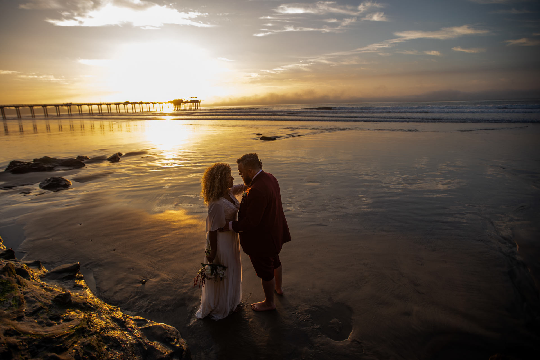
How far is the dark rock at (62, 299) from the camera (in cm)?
266.4
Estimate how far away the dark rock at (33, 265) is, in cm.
402.7
